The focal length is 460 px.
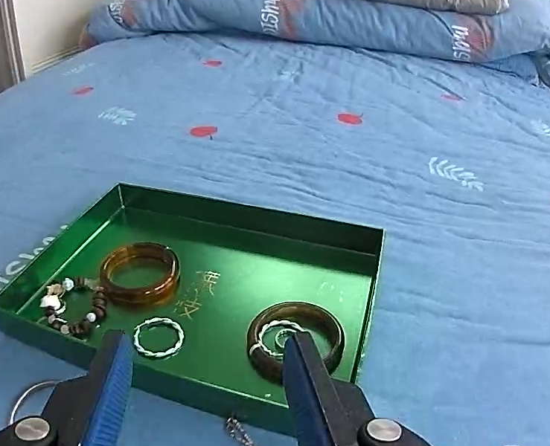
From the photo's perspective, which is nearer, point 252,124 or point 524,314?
point 524,314

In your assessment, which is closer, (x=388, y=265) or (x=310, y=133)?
(x=388, y=265)

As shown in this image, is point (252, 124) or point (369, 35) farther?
point (369, 35)

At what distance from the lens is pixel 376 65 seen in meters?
1.093

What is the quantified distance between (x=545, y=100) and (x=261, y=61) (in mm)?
744

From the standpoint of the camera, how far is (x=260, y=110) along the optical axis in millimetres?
790

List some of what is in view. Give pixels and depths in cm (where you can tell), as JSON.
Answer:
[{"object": "bead bracelet", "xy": [72, 308]}, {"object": "amber bangle", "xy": [139, 274]}, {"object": "thin silver bangle", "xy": [26, 395]}, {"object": "twisted silver ring", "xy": [158, 337]}, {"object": "green tray", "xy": [197, 389], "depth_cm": 28.9}, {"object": "dark bangle", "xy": [295, 330]}]

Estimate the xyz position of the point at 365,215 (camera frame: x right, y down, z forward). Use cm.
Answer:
(10.7, -0.8, 53.1)

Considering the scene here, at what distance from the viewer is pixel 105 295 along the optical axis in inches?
15.23

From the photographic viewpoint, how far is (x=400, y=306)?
40.0 centimetres

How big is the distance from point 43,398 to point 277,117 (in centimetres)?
58.6

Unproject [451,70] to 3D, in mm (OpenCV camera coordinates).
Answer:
(476, -396, 1104)

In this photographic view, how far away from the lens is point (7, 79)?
1439 millimetres

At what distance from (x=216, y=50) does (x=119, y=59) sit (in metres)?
0.262

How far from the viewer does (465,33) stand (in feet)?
3.616

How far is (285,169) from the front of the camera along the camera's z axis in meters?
0.614

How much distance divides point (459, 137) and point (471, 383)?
527mm

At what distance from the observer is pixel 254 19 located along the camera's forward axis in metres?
1.247
